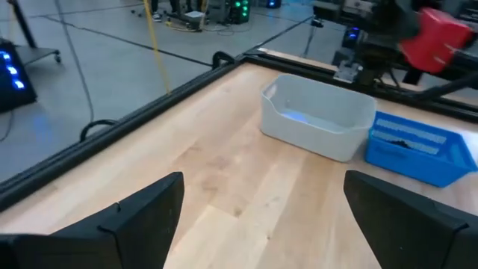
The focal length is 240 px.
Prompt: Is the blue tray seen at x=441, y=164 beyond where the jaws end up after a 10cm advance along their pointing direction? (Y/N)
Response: Y

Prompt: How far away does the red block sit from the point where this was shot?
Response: Approximately 23.5cm.

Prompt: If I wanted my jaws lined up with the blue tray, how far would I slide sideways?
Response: I'd say 29.3cm right.

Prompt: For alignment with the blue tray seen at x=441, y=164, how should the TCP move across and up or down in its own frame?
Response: Move 29.3cm right and 10.8cm down.

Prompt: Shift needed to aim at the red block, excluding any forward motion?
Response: Jog 17.4cm right and 5.6cm up.

